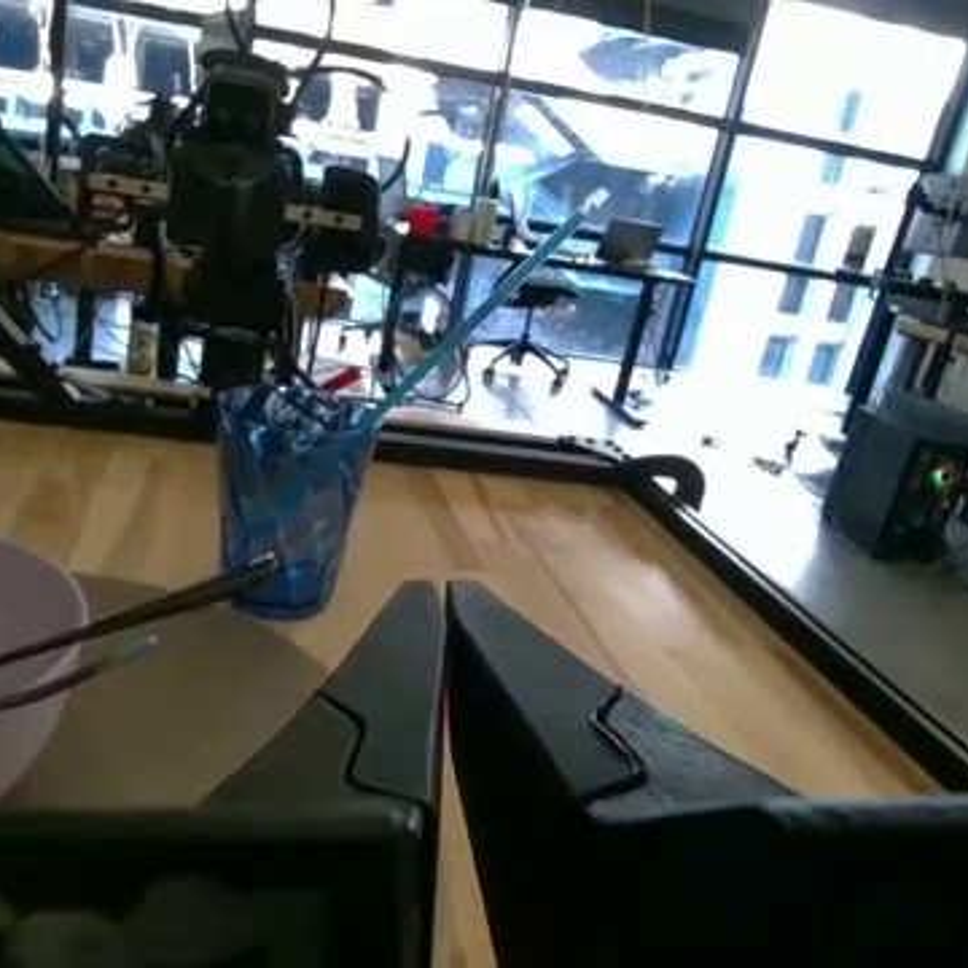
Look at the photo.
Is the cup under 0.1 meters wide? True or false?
true
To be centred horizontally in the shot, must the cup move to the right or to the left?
right
